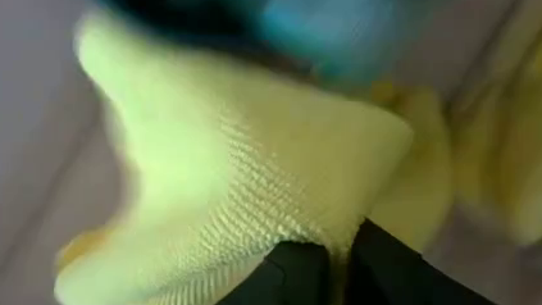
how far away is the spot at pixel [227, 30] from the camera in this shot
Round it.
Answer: roughly 14 cm
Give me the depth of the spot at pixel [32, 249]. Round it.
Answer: roughly 25 cm
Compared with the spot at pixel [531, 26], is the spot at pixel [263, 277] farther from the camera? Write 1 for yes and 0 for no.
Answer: 0
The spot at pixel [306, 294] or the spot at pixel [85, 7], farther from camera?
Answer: the spot at pixel [85, 7]
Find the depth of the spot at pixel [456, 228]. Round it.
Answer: roughly 27 cm
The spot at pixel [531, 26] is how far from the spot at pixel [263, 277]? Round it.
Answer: roughly 28 cm
